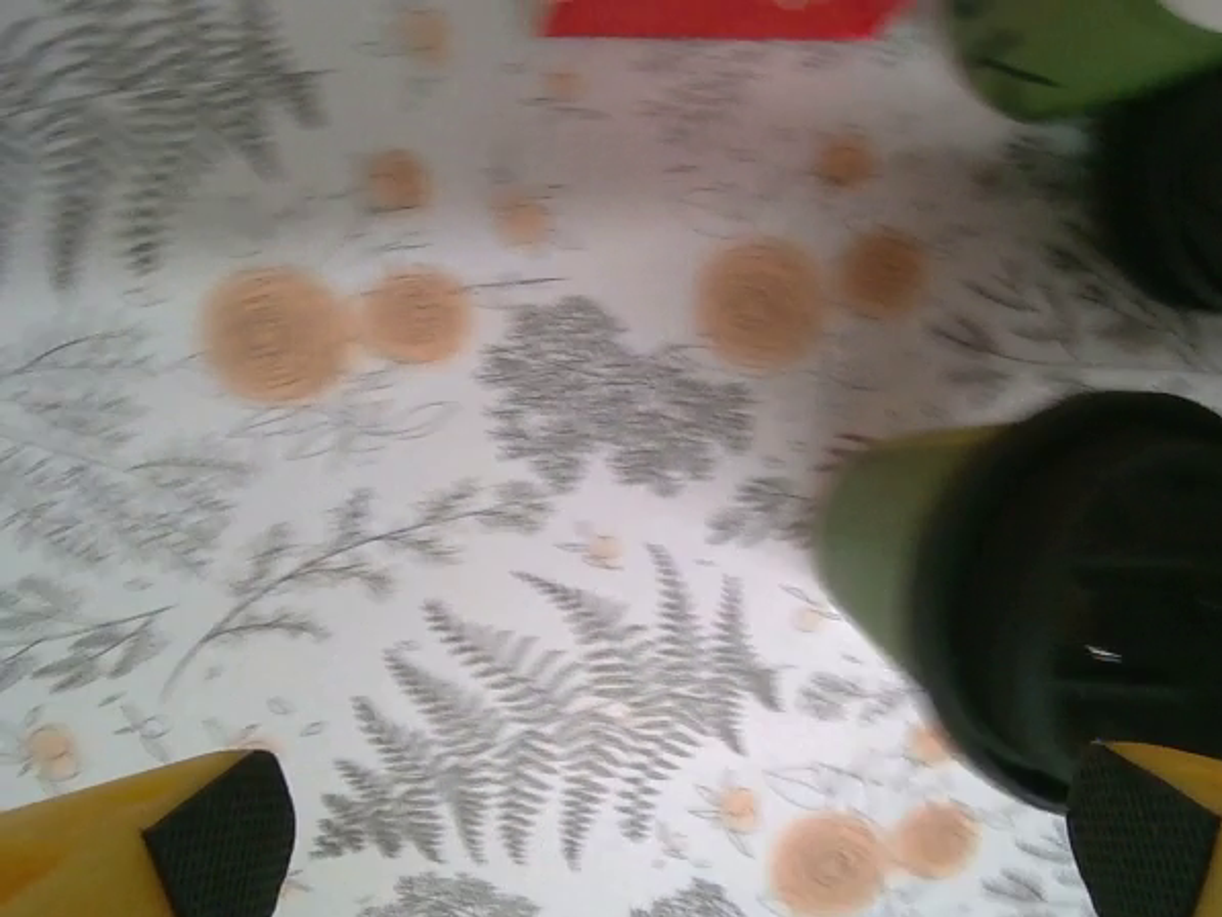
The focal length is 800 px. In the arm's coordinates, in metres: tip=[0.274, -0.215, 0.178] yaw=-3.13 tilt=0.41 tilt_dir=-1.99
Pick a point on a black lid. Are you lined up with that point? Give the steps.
Black lid: pixel (1112, 584)
Going straight down, the gripper lands at: (583, 559)
Gap right in the image: about 0.091 m
Gap up in the image: about 0.011 m (measured in the arm's xy plane; from this camera angle, the point appears below the landing spot)
Image right, in the arm's axes = (cos(yaw), sin(yaw)) = (cos(-3.13), sin(-3.13)) = (-1.000, -0.012)
Image up, in the arm's axes = (-sin(yaw), cos(yaw)) = (0.012, -1.000)
Move = gap right * image right + gap up * image up = 0.091 * (-1.000, -0.012) + 0.011 * (0.012, -1.000) = (-0.091, -0.012) m
Target = tip + move = (0.274, -0.215) + (-0.091, -0.012) = (0.183, -0.227) m
Distance to move = sqrt((-0.091)^2 + (-0.012)^2) = 0.092 m
Lined up (within 0.02 m)? 0.092 >= 0.02, so no
